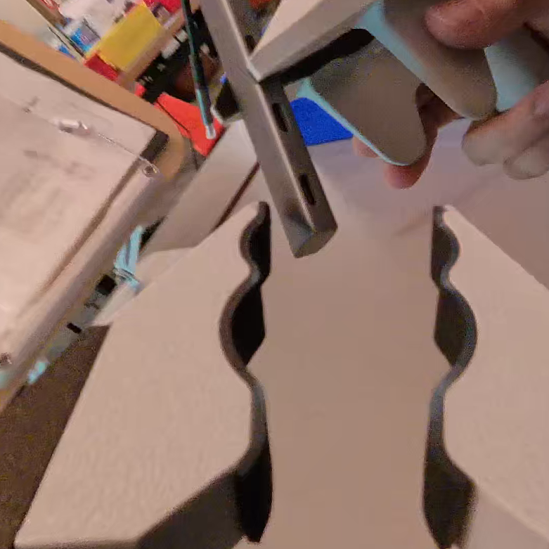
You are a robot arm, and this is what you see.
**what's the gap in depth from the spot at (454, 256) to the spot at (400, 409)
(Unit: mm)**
167 mm

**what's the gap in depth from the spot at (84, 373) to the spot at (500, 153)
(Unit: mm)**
117 mm

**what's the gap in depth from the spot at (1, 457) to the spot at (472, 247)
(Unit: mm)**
32 mm

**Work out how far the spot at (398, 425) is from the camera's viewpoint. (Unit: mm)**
272 mm

